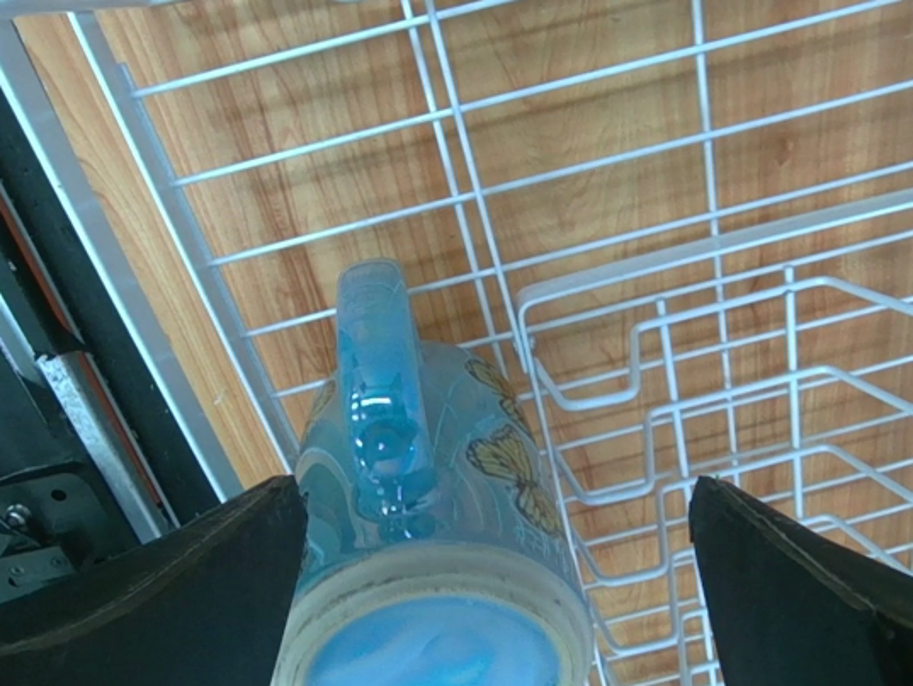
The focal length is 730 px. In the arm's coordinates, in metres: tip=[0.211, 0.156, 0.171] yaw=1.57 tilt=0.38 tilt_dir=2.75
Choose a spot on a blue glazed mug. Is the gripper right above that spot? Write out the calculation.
Blue glazed mug: pixel (422, 562)
Spot straight below the gripper: (436, 239)
Gap right in the image ≈ -0.016 m
Gap up in the image ≈ -0.025 m
Image right, in the arm's axes = (cos(yaw), sin(yaw)) = (cos(1.57), sin(1.57)) = (0.001, 1.000)
Image up, in the arm's axes = (-sin(yaw), cos(yaw)) = (-1.000, 0.001)
Move = gap right × image right + gap up × image up = -0.016 × (0.001, 1.000) + (-0.025) × (-1.000, 0.001) = (0.025, -0.016) m
Goal = tip + move = (0.211, 0.156) + (0.025, -0.016) = (0.236, 0.140) m
Length of the move = √(0.025² + (-0.016)²) = 0.030 m
Lined up (within 0.02 m)? 0.030 ≥ 0.02, so no
